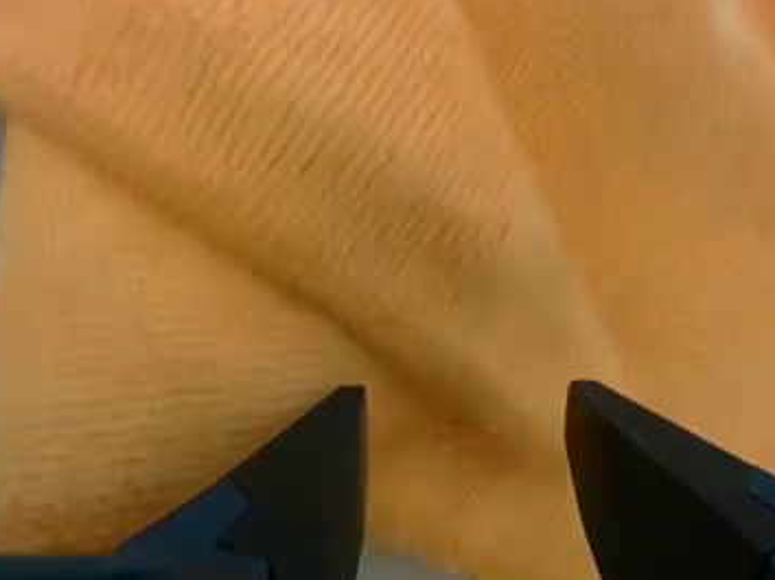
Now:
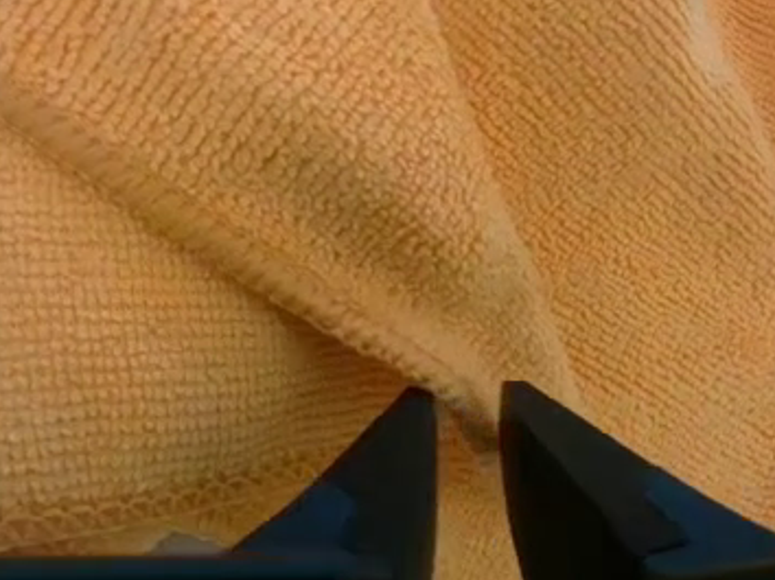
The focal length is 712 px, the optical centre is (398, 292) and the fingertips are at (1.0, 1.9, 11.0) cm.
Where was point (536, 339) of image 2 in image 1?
[574, 315]
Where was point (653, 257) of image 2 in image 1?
[687, 228]
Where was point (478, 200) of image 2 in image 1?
[509, 185]
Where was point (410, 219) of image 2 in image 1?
[445, 210]
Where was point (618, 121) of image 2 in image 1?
[647, 99]
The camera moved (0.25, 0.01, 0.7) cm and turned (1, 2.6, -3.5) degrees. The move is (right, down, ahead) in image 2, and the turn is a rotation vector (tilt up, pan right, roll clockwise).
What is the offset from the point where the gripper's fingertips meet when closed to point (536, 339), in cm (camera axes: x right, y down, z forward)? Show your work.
Same point in image 1: (574, 315)
Lens distortion: small
Corrected for the turn = (574, 315) rotated by (-1, -2.6, 3.5) degrees = (538, 337)
Disparity in x = 538 - 536 = 2 px, too small to triangulate
Depth ~ 11.6 cm
Right of the camera = (x - centre x) * depth / focal length = (536 - 398) * 11.6 / 712 = 2.2 cm
Down from the camera = (y - centre y) * depth / focal length = (339 - 292) * 11.6 / 712 = 0.8 cm
Offset = (right, down, depth) - fingertips = (2.2, 0.8, 11.6) - (1.0, 1.9, 11.0) = (1.2, -1.1, 0.6) cm
Between the fingers? maybe
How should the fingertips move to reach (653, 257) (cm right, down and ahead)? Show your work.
Same point in image 1: (687, 228)
Lens distortion: small
Corrected for the turn = (687, 228) rotated by (-1, -2.6, 3.5) degrees = (653, 258)
Disparity in y = 258 - 257 = 1 px, too small to triangulate
Depth ~ 13.2 cm
Right of the camera = (x - centre x) * depth / focal length = (653 - 398) * 13.2 / 712 = 4.7 cm
Down from the camera = (y - centre y) * depth / focal length = (257 - 292) * 13.2 / 712 = -0.6 cm
Offset = (right, down, depth) - fingertips = (4.7, -0.6, 13.2) - (1.0, 1.9, 11.0) = (3.7, -2.5, 2.2) cm
Between the fingers? no
